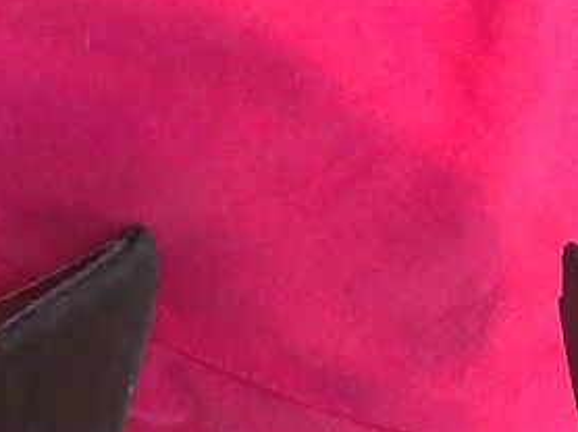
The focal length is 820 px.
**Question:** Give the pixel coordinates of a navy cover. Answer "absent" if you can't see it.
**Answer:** absent

**Question:** Camera distance of the surface at (362,115) in millimeters? Number only.
**Answer:** 160

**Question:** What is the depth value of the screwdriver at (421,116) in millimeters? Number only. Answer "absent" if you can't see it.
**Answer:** absent

**Question:** Point to the red cloth, then give the depth in millimeters. Answer "absent" if you can't see it.
**Answer:** (410,32), 162 mm

**Question:** Give the depth of the surface at (398,98) relative to the camera. Measure in millimeters. Number only.
**Answer:** 162

